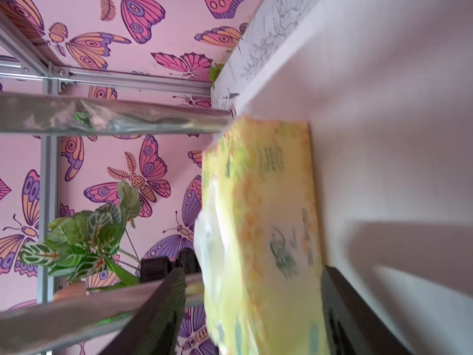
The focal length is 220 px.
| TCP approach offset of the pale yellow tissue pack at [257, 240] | 0.013 m |
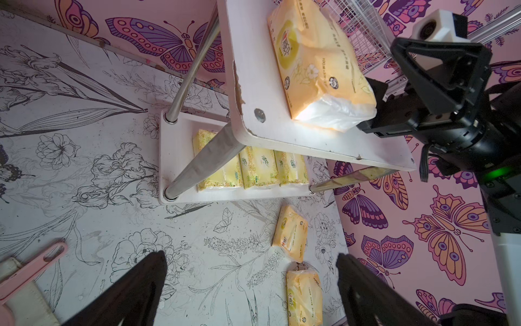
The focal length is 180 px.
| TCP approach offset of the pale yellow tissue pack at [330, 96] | 0.101 m |
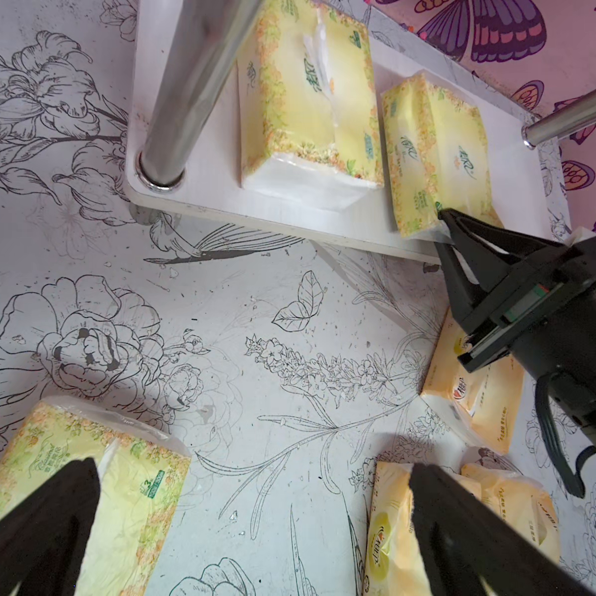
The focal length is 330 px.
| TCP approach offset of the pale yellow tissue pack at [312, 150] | 0.149 m |
